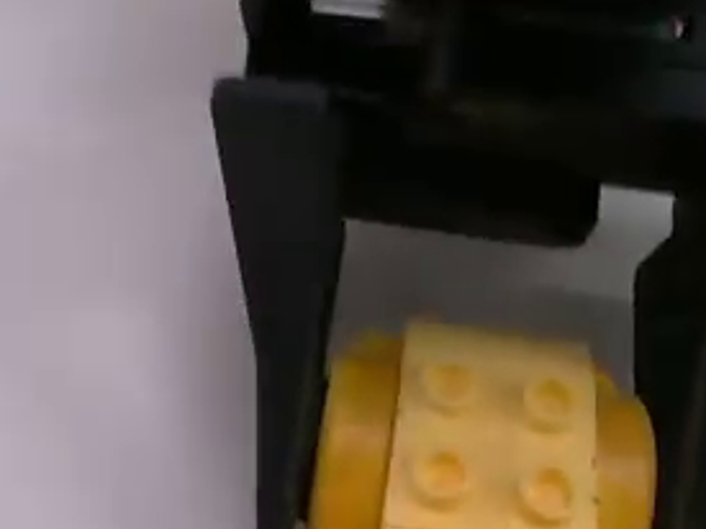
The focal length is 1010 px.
Q1. 16 inches: is the spot at pixel x=697, y=199 farther than that from the camera?
A: Yes
B: No
A1. B

Q2. What distance separates the spot at pixel x=684, y=478 from the camera?
A: 2.8 inches
B: 6.2 inches
C: 4.2 inches
A2. B

Q3. Given the spot at pixel x=486, y=427 and the spot at pixel x=103, y=209, return the one closer to the camera.
A: the spot at pixel x=103, y=209
B: the spot at pixel x=486, y=427
A3. B

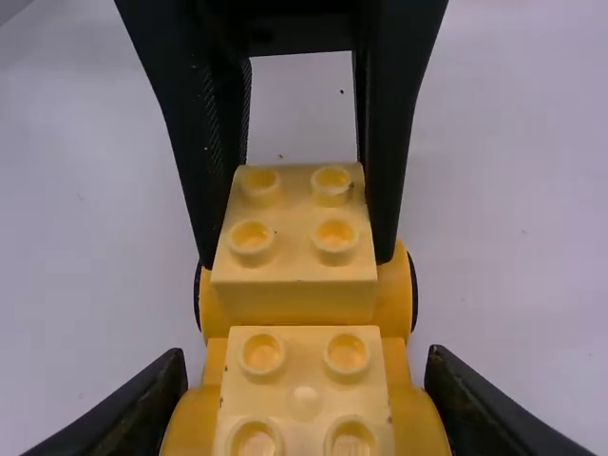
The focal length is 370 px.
Q4. 6 inches: is the spot at pixel x=265, y=200 farther than that from the camera?
A: Yes
B: No
A4. B

Q5. What distance separates the spot at pixel x=249, y=47 from the camera?
A: 4.8 inches
B: 8.0 inches
C: 22.5 inches
D: 13.5 inches
A5. A

Q6. Given the spot at pixel x=375, y=375 and the spot at pixel x=340, y=45, return the one closer to the camera.
A: the spot at pixel x=340, y=45
B: the spot at pixel x=375, y=375
A6. B

